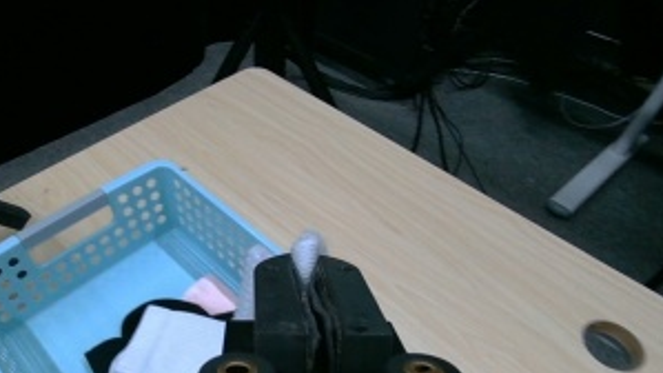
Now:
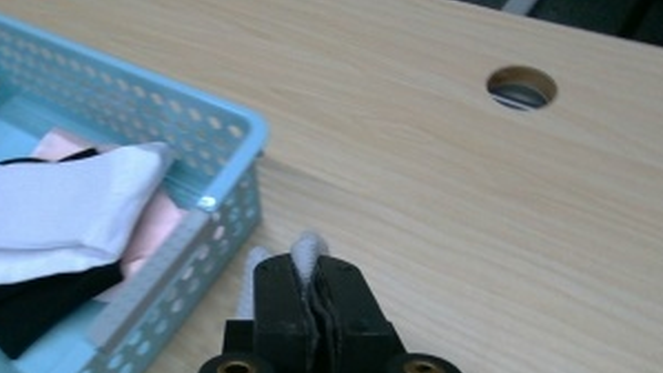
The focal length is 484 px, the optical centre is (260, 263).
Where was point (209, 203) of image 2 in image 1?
out of view
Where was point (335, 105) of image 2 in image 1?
[450, 317]
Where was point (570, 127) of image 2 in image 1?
out of view
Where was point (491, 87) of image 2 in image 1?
[584, 335]
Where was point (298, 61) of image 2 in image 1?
[421, 262]
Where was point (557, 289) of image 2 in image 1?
out of view
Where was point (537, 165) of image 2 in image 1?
out of view
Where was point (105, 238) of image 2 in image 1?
out of view
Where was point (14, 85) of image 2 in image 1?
[180, 222]
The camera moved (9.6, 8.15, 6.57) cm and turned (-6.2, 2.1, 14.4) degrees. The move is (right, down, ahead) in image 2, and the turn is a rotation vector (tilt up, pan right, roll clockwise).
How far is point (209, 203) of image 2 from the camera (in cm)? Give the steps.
Same point in image 1: out of view, so can't triangulate
Depth by eye: about 23.2 cm
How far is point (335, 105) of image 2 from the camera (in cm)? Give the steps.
Same point in image 1: (450, 317)
Lens distortion: small
With the camera's turn undone = (450, 317) rotated by (6.2, -2.1, -14.4) degrees = (431, 219)
Disparity in y = 219 - 105 = 114 px
Pixels from centre = 219 - 263 = -44 px
Depth = (focal length * move down - pixels from centre * move ahead) / disparity = (484 * 8.15 - (-44) * 6.57) / 114 = (3944.6 - (-289.08)) / 114 = 4233.68 / 114 = 37.1 cm
